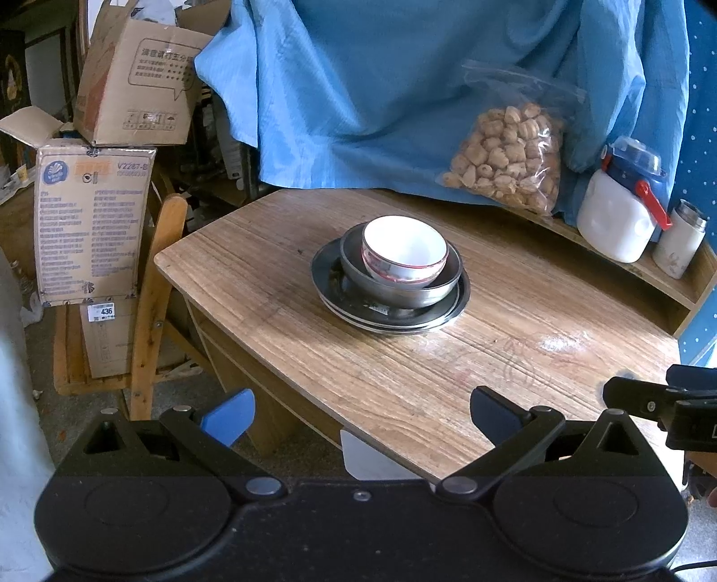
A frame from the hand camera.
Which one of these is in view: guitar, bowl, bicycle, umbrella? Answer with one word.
Bowl
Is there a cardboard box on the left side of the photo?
Yes, there are cardboard boxes stacked on the left.
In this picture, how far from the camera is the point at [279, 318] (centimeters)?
34.1 centimetres
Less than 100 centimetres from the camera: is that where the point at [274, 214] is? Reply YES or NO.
YES
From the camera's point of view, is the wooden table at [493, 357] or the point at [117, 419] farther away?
the wooden table at [493, 357]
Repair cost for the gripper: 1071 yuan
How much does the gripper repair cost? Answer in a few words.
1071 yuan
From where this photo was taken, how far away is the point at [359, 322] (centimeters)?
30.2 centimetres
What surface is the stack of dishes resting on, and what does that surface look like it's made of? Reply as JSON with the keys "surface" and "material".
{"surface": "table", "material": "wood"}
